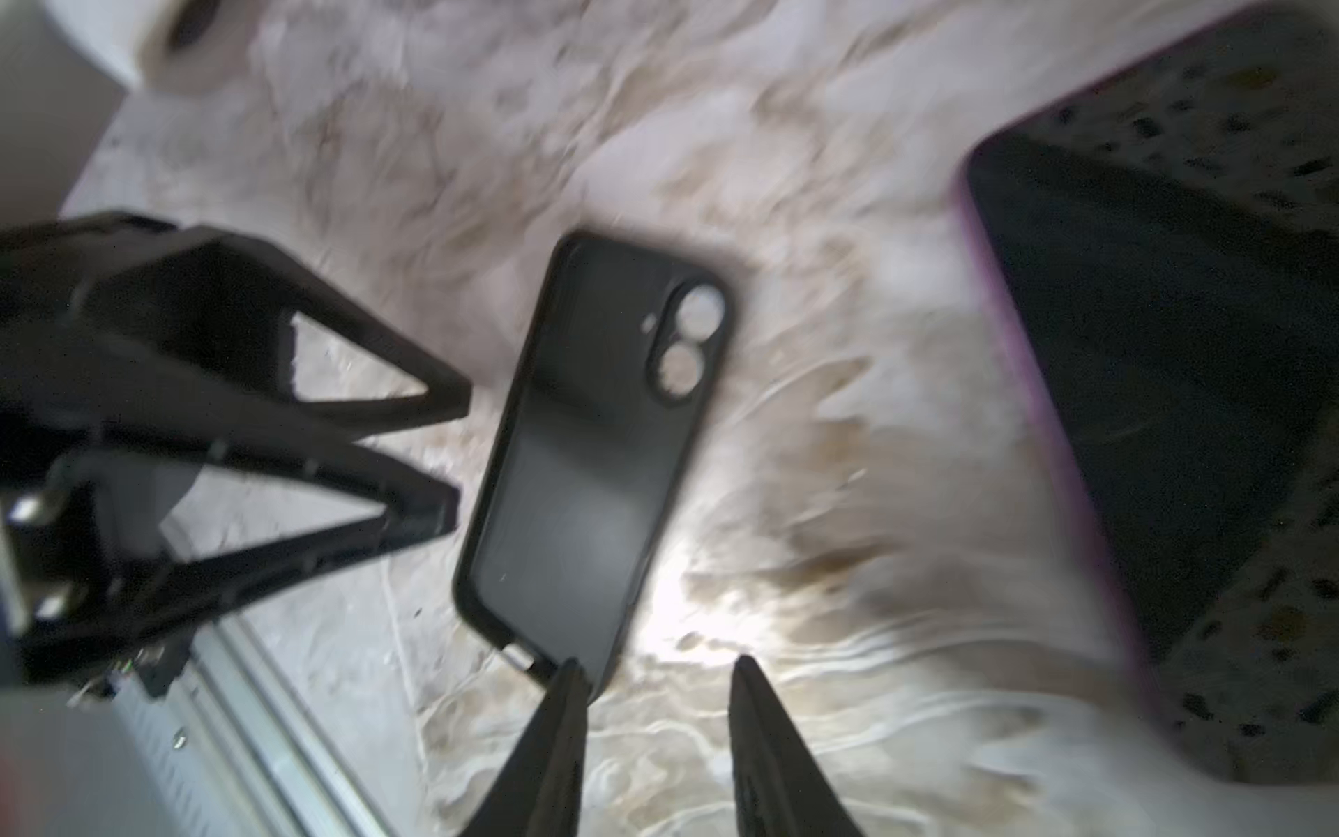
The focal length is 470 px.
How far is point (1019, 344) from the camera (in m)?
0.12
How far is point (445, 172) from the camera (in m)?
0.21
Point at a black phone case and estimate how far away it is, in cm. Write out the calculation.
Pixel: (593, 446)
Edges: (528, 653), (654, 251)
Apparent size = √((654 - 528)² + (653 - 251)²) = 421 px
Physical size ≈ 14.9 cm
Distance = focal length · physical size / apparent size = 470 · 14.9 / 421 = 16.6 cm
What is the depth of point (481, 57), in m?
0.20
